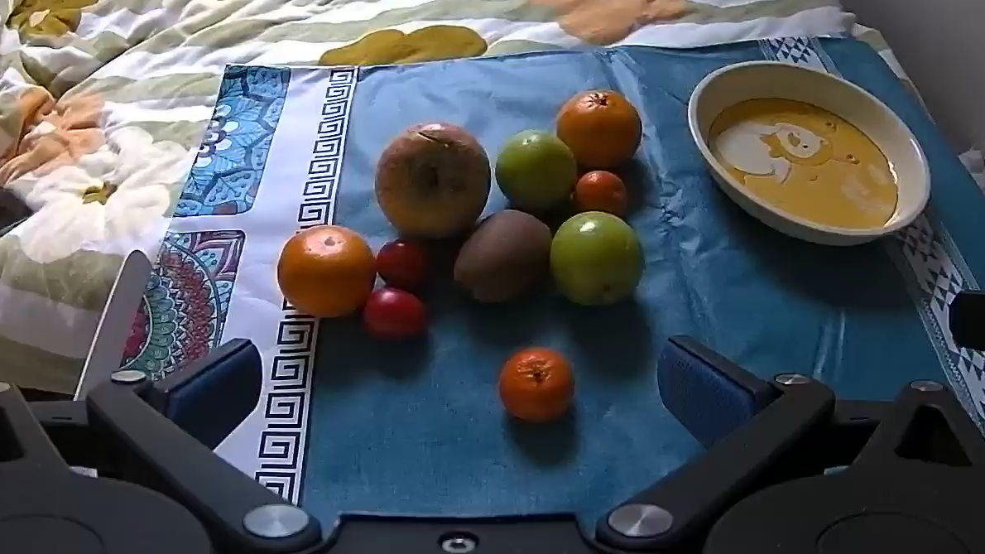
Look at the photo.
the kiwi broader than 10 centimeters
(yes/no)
No
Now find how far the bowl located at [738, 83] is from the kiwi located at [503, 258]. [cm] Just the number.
27.5
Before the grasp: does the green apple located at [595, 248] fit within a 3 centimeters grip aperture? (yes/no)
No
